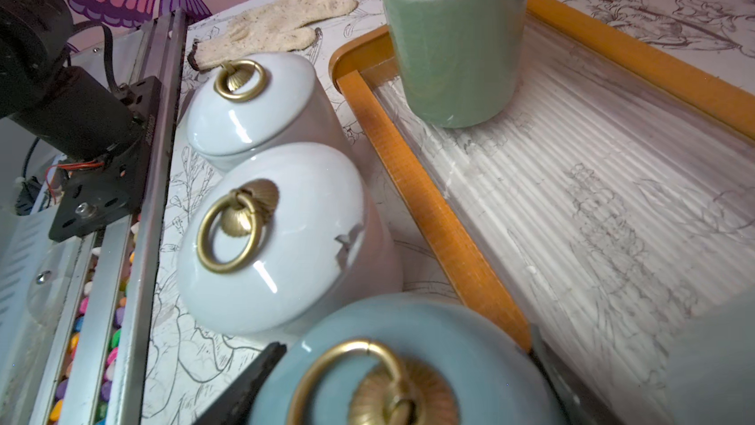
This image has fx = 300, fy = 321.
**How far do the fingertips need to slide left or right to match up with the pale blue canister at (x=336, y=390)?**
left 0.6 in

